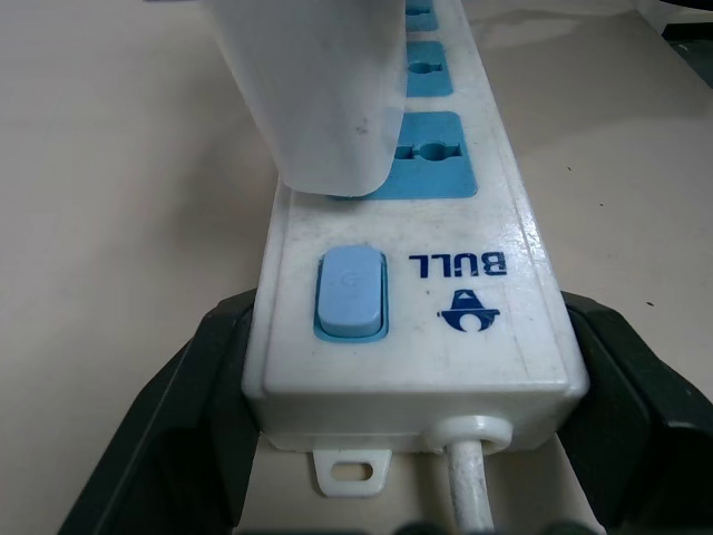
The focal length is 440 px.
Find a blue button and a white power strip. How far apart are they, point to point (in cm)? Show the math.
Blue button: pixel (350, 281), depth ≈ 7.9 cm
White power strip: pixel (451, 378), depth ≈ 7.0 cm
Offset in the image plane ≈ 2.2 cm
Depth offset = 7.9 - 7.0 = 0.9 cm
Straight-line distance = √(offset in the image plane² + depth offset²) = √(2.2² + 0.9²) = 2.4 cm
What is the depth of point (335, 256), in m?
0.082
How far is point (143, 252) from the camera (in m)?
0.132
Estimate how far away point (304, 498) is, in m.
0.091
